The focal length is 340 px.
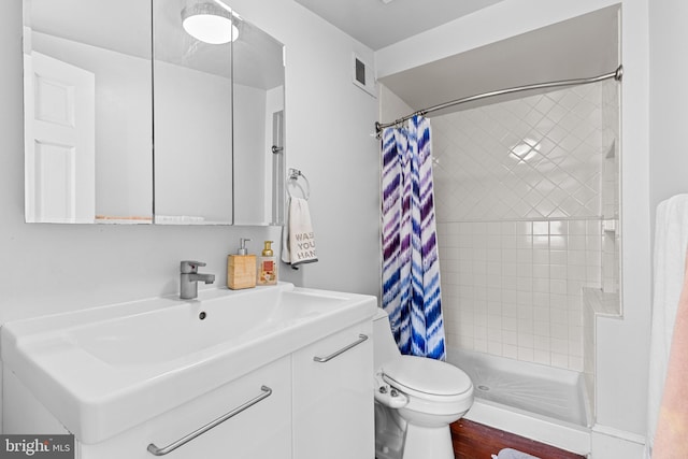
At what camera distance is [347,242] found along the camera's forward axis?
6.48 feet

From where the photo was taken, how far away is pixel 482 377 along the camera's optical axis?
2.36m

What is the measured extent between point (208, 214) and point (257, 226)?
0.25 metres

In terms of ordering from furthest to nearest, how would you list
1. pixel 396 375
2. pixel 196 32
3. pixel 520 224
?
pixel 520 224 > pixel 396 375 > pixel 196 32

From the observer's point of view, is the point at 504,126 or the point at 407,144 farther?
the point at 504,126

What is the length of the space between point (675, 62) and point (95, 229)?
195 cm

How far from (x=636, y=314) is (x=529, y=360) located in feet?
3.71

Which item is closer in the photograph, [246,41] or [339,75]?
[246,41]

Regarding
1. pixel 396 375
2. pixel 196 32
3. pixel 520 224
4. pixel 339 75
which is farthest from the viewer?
pixel 520 224

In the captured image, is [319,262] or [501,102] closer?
[319,262]

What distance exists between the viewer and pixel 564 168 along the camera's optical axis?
234 cm

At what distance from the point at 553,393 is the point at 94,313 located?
8.13 ft

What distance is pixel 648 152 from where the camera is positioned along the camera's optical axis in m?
1.45

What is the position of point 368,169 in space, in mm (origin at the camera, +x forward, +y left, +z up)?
(2188, -157, 391)

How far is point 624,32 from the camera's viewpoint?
150 cm

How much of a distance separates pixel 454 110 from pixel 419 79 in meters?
0.63

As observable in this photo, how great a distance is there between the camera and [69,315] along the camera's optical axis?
91 cm

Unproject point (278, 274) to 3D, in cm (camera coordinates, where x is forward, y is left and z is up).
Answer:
(158, 31, -21)

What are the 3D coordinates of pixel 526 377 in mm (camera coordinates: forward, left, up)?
(2338, -1264, -1029)

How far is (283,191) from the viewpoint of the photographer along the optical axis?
1.55 meters

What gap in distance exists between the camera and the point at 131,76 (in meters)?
1.06

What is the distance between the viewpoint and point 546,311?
2395 millimetres

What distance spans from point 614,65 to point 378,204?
151 centimetres
